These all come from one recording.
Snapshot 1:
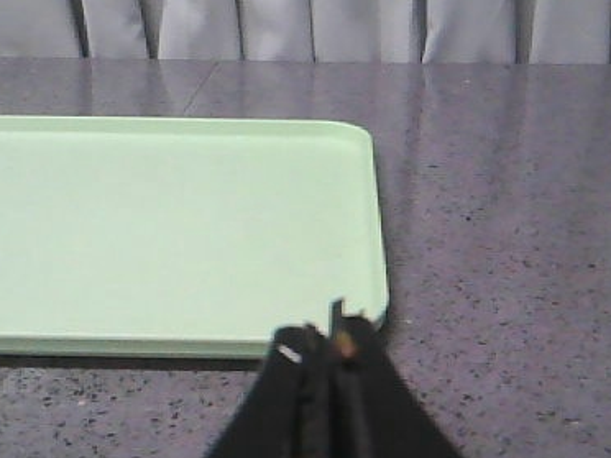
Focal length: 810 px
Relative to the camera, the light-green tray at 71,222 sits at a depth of 40.8 centimetres.
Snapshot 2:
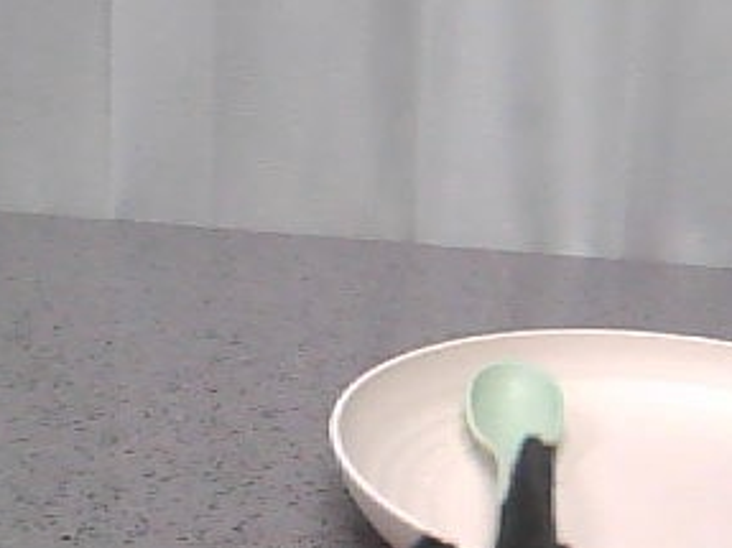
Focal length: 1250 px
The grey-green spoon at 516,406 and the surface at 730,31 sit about 38.3 centimetres from each other.
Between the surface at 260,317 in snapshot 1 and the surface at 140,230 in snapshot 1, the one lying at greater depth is the surface at 140,230 in snapshot 1.
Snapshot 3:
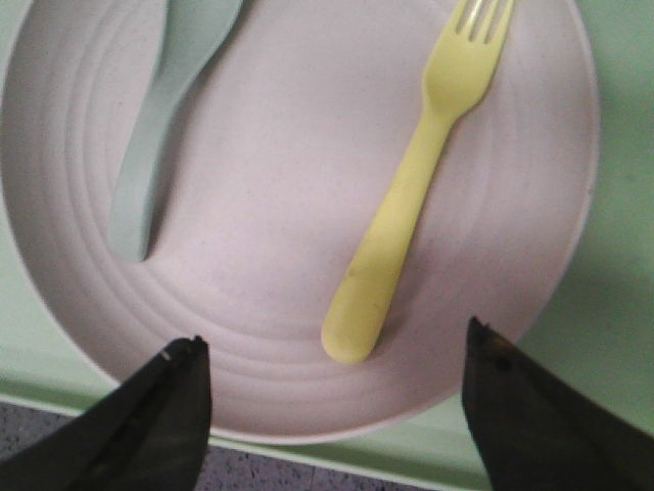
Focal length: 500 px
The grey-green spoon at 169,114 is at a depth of 21.5 centimetres.
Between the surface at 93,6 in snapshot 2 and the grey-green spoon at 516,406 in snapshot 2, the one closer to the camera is the grey-green spoon at 516,406 in snapshot 2.
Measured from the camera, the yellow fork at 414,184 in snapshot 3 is 20.3 centimetres away.
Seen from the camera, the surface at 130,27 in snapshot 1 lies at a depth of 75.7 centimetres.
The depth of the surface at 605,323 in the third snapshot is 20.1 centimetres.
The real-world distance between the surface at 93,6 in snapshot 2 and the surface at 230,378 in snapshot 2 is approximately 32.5 centimetres.
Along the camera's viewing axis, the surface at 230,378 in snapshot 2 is 51.5 centimetres out.
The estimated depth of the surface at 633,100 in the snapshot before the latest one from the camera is 74.1 centimetres.
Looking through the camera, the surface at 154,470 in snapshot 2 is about 42.4 centimetres away.
